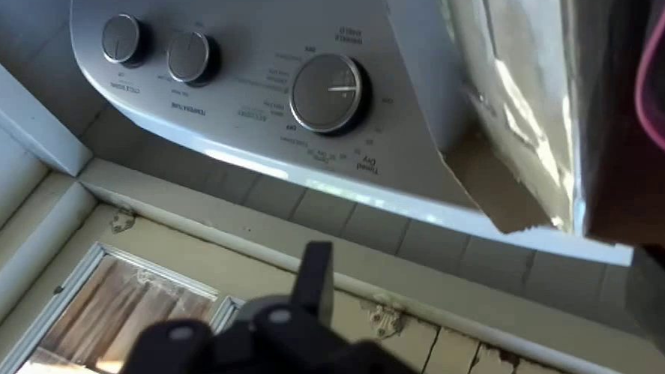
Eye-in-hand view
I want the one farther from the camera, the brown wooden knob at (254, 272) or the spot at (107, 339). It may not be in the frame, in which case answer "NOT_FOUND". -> NOT_FOUND
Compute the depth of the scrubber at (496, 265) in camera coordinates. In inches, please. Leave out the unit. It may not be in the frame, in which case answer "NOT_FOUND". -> NOT_FOUND
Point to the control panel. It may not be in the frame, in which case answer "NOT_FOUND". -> (250, 73)
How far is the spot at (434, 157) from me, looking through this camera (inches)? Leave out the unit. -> 17.1
